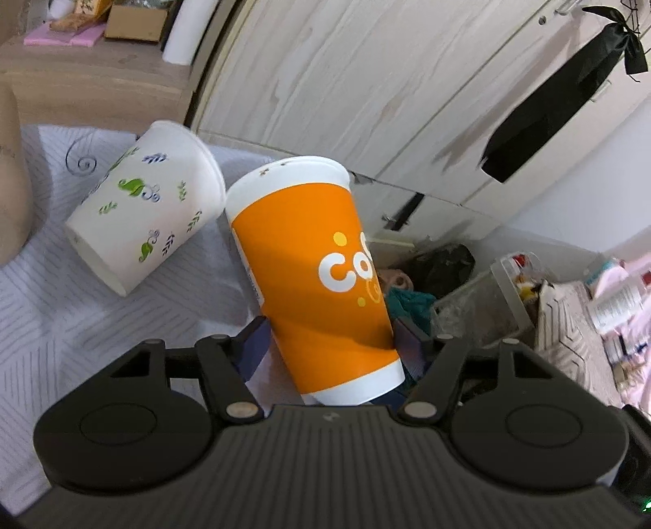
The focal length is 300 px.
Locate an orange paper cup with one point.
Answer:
(313, 281)

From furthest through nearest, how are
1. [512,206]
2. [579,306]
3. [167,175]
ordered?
[512,206], [579,306], [167,175]

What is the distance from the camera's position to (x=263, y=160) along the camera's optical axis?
26.6cm

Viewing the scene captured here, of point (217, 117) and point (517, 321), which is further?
point (517, 321)

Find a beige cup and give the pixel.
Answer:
(12, 179)

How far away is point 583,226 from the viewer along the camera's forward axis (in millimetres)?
795

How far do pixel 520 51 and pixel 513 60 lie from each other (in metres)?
0.025

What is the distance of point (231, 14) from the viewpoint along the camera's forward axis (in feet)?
1.026

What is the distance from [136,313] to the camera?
0.462 ft

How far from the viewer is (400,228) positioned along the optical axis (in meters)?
0.822

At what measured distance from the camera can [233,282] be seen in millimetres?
188

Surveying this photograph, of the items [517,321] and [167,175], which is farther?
[517,321]

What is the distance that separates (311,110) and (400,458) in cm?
47.2

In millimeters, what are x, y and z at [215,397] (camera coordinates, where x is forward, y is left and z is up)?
(64, 28, -35)

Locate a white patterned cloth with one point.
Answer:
(53, 309)

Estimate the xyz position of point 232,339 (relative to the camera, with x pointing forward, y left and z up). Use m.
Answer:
(0.101, 0.034, -0.031)

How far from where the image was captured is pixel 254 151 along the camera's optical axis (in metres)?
0.483

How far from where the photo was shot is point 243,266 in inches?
7.78

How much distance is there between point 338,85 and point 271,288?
0.374m

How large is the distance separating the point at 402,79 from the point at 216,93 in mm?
285
